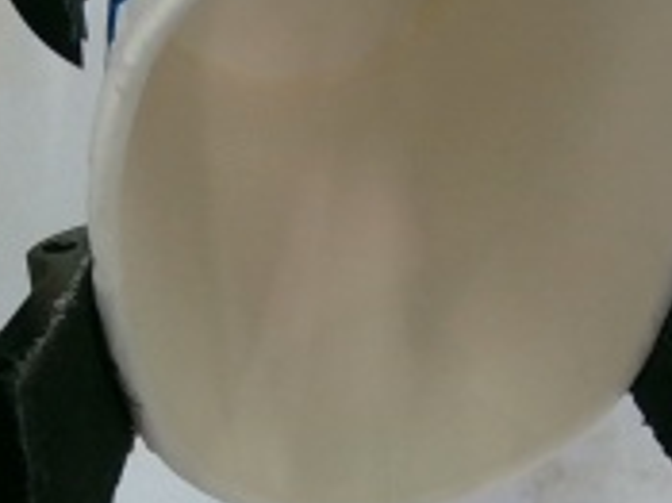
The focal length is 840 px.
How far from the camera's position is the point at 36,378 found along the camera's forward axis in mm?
71

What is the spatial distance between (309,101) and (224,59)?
0.57 inches

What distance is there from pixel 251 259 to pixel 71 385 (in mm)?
39

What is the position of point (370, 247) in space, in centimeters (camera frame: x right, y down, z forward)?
(0.5, 0.0, 12.3)

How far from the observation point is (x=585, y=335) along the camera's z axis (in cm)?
10.4

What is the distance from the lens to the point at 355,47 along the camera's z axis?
0.438ft

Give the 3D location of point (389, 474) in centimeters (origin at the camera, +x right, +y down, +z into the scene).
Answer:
(0.7, 2.9, 10.6)

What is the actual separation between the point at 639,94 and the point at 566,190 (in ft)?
0.051

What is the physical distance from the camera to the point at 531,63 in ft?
0.349

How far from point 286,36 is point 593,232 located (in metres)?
0.057

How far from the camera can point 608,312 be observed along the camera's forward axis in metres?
0.102

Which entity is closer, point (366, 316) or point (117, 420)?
point (117, 420)

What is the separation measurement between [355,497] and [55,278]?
46 mm

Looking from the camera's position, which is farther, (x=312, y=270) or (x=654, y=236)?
(x=312, y=270)

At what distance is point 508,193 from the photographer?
0.113 metres

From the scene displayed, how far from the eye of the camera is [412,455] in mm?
107

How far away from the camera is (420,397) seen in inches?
4.39

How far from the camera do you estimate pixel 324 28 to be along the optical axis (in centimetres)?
13.0

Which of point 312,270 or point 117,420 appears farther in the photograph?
point 312,270

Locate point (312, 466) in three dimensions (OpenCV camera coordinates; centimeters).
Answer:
(-0.3, 2.7, 10.2)
